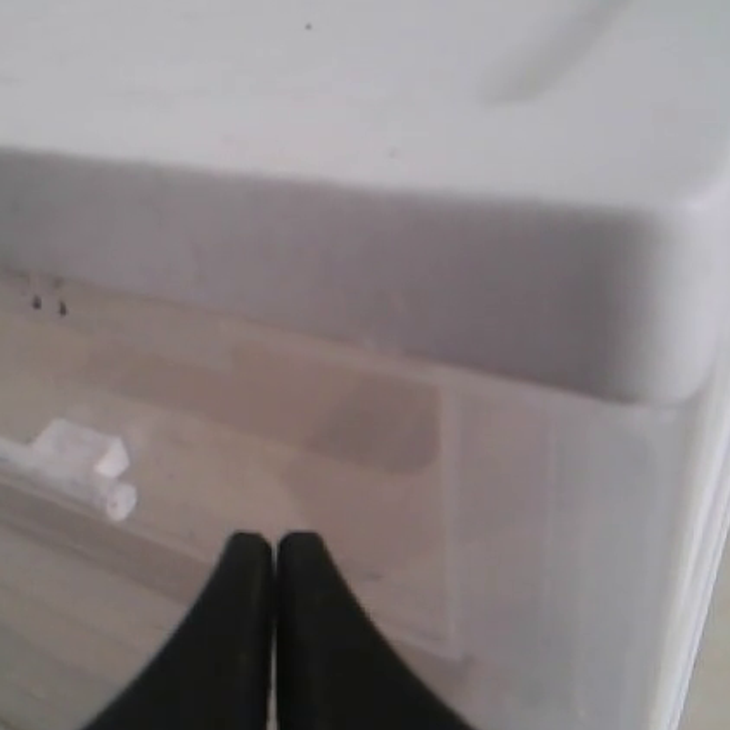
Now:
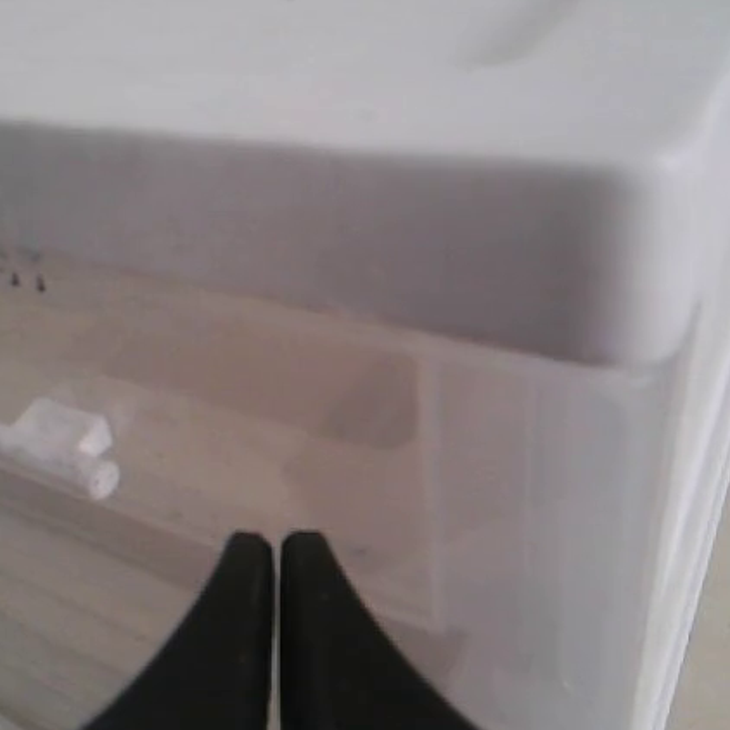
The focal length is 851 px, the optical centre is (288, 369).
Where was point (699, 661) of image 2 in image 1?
[703, 685]
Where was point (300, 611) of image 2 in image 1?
on the gripper
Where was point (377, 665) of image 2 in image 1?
on the gripper
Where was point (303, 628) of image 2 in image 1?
on the gripper
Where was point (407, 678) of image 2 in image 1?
on the gripper
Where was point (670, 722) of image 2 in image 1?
out of view
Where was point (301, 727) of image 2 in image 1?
on the gripper
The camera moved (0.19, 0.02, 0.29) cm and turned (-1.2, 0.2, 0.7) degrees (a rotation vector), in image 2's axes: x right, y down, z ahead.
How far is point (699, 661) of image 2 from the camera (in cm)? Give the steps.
Same point in image 1: (703, 685)
Lens distortion: small
Corrected for the turn = (703, 685) rotated by (1.2, -0.2, -0.7) degrees = (700, 659)
Disparity in y = 659 − 661 = -2 px, too small to triangulate
Depth ≈ 28.2 cm
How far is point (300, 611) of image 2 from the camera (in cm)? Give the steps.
Same point in image 1: it moves with the camera, so can't triangulate
Depth ≈ 9.3 cm
